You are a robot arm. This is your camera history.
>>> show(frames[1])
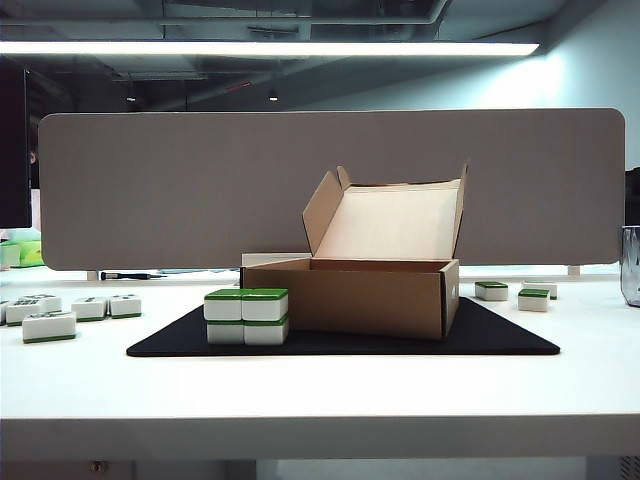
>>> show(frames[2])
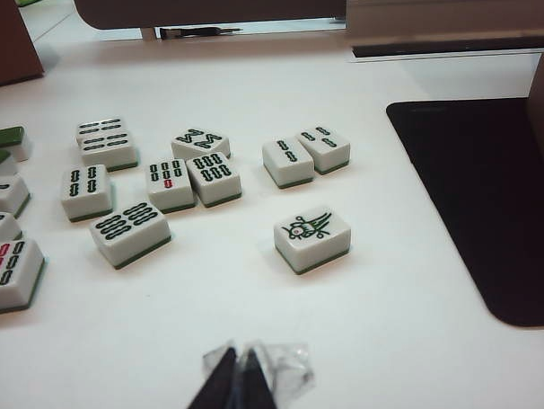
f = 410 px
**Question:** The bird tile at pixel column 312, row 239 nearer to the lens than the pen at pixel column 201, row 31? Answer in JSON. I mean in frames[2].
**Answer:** {"value": true}

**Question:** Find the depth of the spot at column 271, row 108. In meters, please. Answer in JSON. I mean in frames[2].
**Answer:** {"value_m": 0.461}

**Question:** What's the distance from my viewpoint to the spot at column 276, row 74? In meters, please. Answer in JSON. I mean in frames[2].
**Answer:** {"value_m": 0.542}

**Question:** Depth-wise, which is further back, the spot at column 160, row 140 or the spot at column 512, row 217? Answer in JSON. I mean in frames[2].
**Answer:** {"value": "spot at column 160, row 140"}

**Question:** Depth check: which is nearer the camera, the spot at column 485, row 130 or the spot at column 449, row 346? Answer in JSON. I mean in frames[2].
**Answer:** {"value": "spot at column 449, row 346"}

